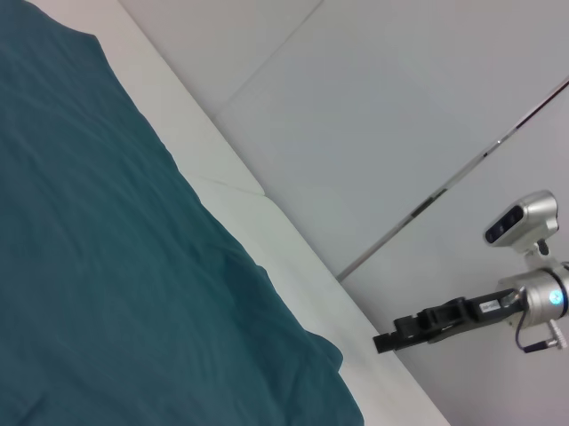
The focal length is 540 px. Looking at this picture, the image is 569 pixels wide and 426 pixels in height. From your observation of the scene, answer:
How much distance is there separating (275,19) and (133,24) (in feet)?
0.934

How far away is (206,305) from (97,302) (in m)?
0.127

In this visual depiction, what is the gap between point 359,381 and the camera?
64.2 centimetres

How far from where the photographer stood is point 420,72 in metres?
0.831

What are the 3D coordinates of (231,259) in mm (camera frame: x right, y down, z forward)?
(-50, 46, 574)

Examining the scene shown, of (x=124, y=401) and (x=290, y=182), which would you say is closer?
(x=124, y=401)

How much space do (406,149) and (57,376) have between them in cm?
65.7

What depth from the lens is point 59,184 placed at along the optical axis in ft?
1.443

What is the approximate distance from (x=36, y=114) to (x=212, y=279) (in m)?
0.220

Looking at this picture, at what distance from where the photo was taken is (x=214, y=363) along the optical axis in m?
0.427

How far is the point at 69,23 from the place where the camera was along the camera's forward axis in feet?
2.494

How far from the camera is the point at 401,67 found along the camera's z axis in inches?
33.22

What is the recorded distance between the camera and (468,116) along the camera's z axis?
0.801 metres

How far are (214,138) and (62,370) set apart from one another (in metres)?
0.655

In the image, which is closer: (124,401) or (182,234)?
(124,401)

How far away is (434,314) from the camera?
22.70 inches

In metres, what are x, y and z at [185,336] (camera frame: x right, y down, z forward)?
(-0.073, 0.094, 0.424)

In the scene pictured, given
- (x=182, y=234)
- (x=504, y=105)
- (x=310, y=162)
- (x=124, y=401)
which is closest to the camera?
(x=124, y=401)

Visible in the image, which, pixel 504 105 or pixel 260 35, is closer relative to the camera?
pixel 504 105

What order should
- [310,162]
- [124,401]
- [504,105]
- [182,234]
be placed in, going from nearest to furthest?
[124,401] < [182,234] < [504,105] < [310,162]

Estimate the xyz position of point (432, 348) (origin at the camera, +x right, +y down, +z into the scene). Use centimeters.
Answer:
(23.3, 20.0, 82.6)

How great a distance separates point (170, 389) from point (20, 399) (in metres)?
0.112

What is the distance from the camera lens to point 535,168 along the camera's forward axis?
2.514 feet
